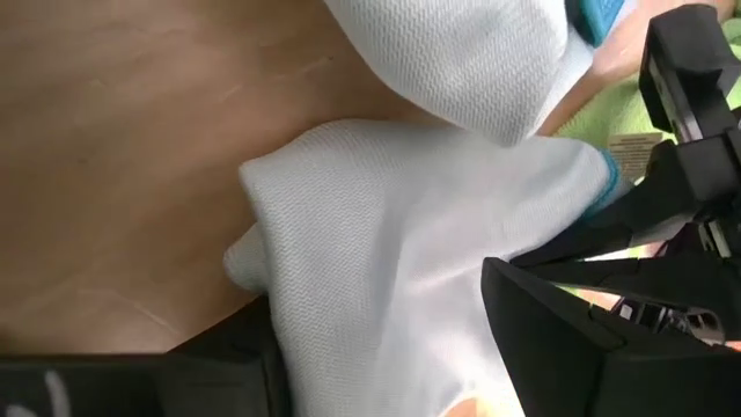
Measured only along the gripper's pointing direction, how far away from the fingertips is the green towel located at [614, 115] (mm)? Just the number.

78

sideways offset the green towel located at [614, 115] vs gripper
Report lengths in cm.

right by 9.9

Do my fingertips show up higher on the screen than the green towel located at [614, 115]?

no

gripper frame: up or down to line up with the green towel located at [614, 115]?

up

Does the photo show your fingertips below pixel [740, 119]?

yes

